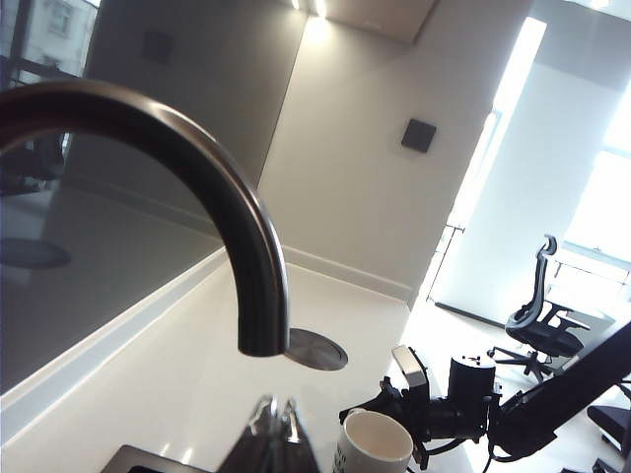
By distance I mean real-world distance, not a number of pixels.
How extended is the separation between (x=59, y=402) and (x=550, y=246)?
10.772 feet

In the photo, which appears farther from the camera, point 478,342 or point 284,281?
point 478,342

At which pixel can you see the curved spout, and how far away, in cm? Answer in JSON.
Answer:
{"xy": [228, 188], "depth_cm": 19.0}

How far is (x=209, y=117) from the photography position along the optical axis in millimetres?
817

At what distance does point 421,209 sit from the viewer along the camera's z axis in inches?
54.41

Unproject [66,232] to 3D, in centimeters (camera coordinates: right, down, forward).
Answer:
(-28.5, -0.6, 49.8)

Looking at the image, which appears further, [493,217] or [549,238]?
[493,217]

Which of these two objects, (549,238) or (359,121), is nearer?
(359,121)

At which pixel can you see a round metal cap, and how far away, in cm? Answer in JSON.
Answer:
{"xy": [315, 349], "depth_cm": 91.6}

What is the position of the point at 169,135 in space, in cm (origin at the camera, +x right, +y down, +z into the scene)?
(-6.4, -4.2, 18.6)

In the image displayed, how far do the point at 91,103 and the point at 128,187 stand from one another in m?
0.460

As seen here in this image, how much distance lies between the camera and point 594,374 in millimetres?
548

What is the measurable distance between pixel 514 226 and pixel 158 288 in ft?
10.840

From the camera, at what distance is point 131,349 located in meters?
0.728

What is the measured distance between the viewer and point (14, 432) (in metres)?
0.481

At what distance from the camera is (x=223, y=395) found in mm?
683

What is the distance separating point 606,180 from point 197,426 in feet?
12.684

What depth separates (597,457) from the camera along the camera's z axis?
7.876 ft

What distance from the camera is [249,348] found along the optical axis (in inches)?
7.75
